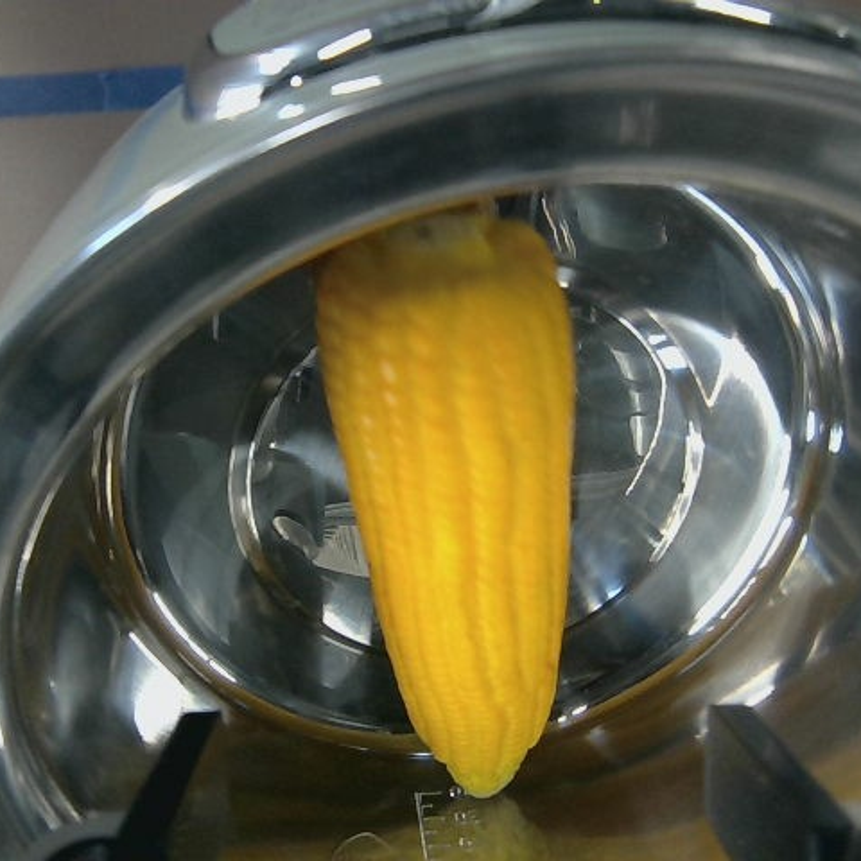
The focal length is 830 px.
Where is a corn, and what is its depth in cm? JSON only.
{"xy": [443, 313], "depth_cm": 14.9}
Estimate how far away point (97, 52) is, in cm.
21.0
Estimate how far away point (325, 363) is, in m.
0.165
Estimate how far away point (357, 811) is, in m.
0.236
